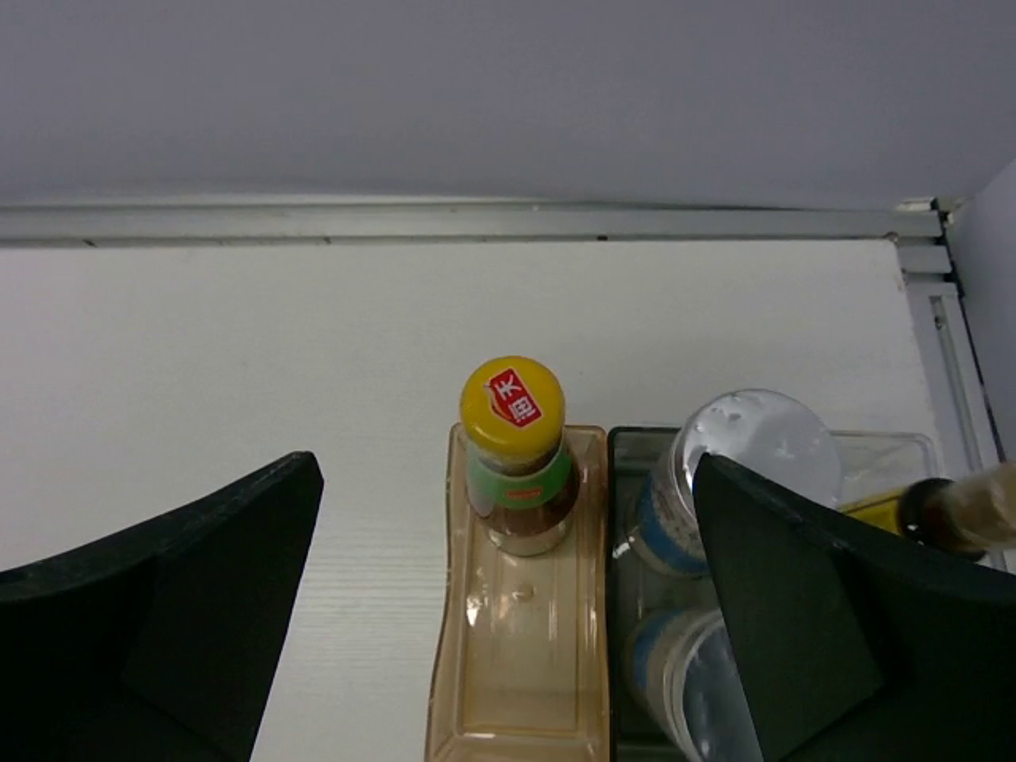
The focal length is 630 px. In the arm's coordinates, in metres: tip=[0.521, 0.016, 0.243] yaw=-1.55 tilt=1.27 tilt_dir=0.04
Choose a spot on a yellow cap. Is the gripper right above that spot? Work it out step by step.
Yellow cap: at (513, 397)
Spot straight below the gripper: (528, 573)
Offset right in the image ≈ 0.001 m
Offset up in the image ≈ 0.030 m
Image right, in the arm's axes = (cos(yaw), sin(yaw)) = (cos(-1.55), sin(-1.55)) = (0.021, -1.000)
Image up, in the arm's axes = (-sin(yaw), cos(yaw)) = (1.000, 0.021)
Move = offset right × image right + offset up × image up = 0.001 × (0.021, -1.000) + 0.030 × (1.000, 0.021) = (0.030, 0.000) m
New position = tip + move = (0.521, 0.016) + (0.030, 0.000) = (0.551, 0.016) m
Distance to move = √(0.030² + 0.000²) = 0.030 m
Lined up (within 0.02 m)? 0.030 ≥ 0.02, so no
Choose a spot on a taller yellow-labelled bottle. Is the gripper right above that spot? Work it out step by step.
Taller yellow-labelled bottle: at (964, 516)
Spot straight below the gripper: (528, 573)
Offset right in the image ≈ 0.161 m
Offset up in the image ≈ 0.004 m
Image right, in the arm's axes = (cos(yaw), sin(yaw)) = (cos(-1.55), sin(-1.55)) = (0.021, -1.000)
Image up, in the arm's axes = (-sin(yaw), cos(yaw)) = (1.000, 0.021)
Move = offset right × image right + offset up × image up = 0.161 × (0.021, -1.000) + 0.004 × (1.000, 0.021) = (0.007, -0.161) m
New position = tip + move = (0.521, 0.016) + (0.007, -0.161) = (0.528, -0.145) m
Distance to move = √(0.007² + (-0.161)²) = 0.161 m
Lined up (within 0.02 m)? 0.161 ≥ 0.02, so no
